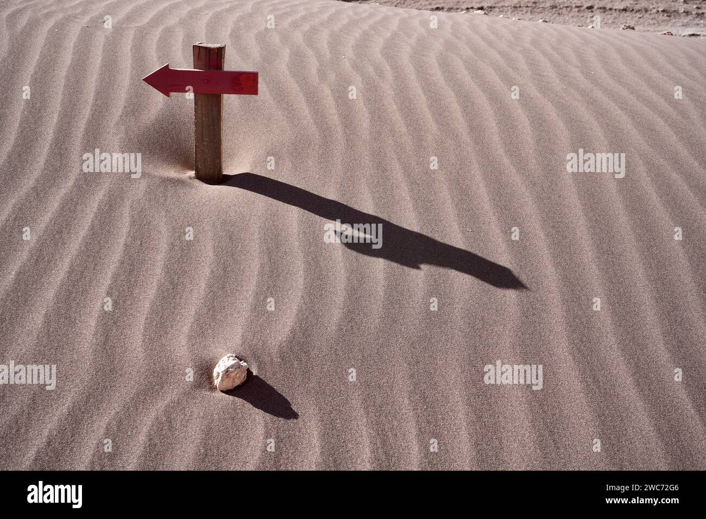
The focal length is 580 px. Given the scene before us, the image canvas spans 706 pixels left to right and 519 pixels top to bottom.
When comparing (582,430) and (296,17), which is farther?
(296,17)

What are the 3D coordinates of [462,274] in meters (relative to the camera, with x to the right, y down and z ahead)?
(0.52, 0.07, 2.76)

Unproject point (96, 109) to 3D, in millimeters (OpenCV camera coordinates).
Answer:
(-1561, -912, 3516)

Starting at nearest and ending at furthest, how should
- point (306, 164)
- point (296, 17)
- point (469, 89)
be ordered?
point (306, 164)
point (469, 89)
point (296, 17)

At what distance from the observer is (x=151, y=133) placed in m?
3.45

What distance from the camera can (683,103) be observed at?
4008 mm

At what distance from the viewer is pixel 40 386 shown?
2.17 m

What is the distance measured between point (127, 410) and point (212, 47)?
1795 millimetres

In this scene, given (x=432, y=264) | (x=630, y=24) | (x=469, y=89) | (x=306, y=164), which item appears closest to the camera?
(x=432, y=264)

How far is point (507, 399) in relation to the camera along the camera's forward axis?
2.28 metres

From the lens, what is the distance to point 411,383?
2297mm

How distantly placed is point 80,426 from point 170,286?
72 cm

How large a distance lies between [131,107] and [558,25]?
4038 mm

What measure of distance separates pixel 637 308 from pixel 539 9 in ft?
19.7

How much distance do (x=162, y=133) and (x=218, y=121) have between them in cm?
61

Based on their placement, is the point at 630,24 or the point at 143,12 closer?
the point at 143,12

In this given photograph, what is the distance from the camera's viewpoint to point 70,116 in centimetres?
344

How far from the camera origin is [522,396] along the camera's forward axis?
2297 mm

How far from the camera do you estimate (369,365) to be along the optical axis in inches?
92.6

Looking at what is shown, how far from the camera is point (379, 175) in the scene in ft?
10.8

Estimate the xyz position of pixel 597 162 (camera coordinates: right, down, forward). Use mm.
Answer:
(1456, -582, 3439)

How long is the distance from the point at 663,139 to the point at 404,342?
7.87 ft
